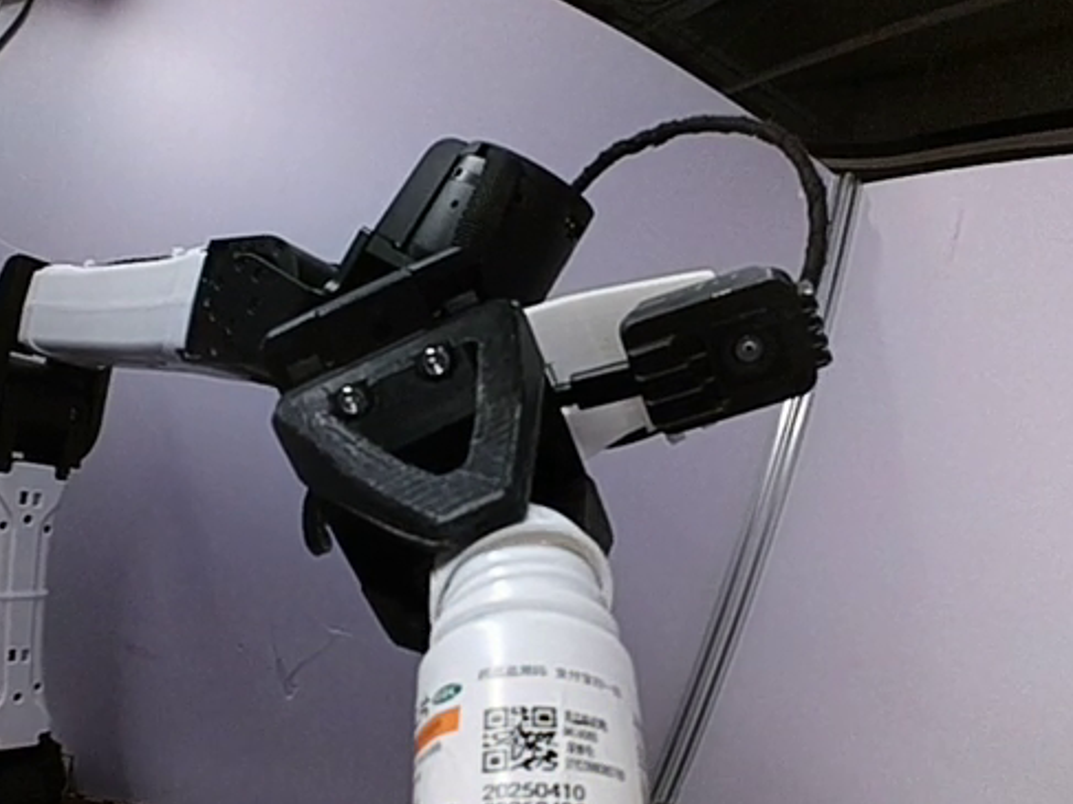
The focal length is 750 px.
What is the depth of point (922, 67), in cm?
260.8
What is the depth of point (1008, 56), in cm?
224.0
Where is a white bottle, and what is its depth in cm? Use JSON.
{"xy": [527, 761], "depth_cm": 8.4}
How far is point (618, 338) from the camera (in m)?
0.211
